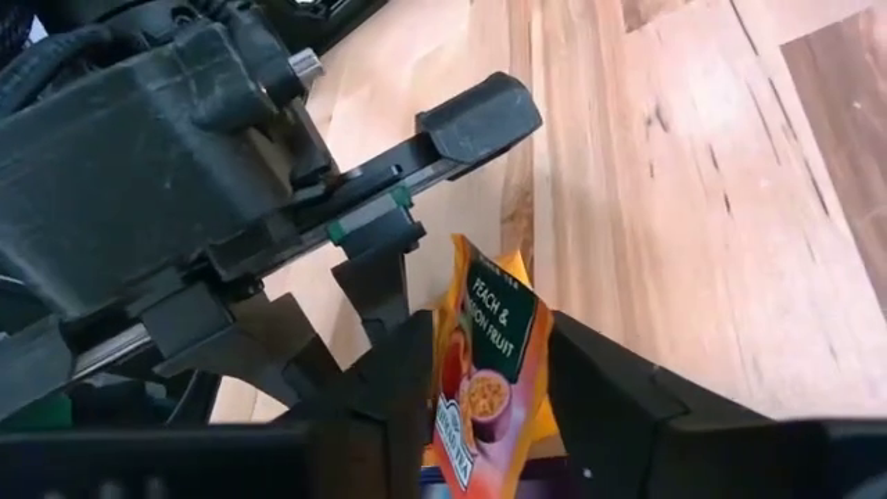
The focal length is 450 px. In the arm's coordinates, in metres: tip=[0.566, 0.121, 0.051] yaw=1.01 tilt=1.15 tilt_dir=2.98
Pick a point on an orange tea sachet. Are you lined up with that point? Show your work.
Orange tea sachet: pixel (494, 312)
Going straight down, the gripper lands at: (495, 327)
Offset right in the picture: about 0.006 m
Offset up in the picture: about -0.001 m
Picture right, in the arm's axes = (cos(yaw), sin(yaw)) = (cos(1.01), sin(1.01)) = (0.532, 0.847)
Picture up, in the arm's axes = (-sin(yaw), cos(yaw)) = (-0.847, 0.532)
Move = offset right * picture right + offset up * picture up = 0.006 * (0.532, 0.847) + (-0.001) * (-0.847, 0.532) = (0.004, 0.005) m
Target = tip + move = (0.566, 0.121) + (0.004, 0.005) = (0.570, 0.126) m
Distance to move = sqrt(0.004^2 + 0.005^2) = 0.006 m
Lined up (within 0.02 m)? 0.006 < 0.02, so yes
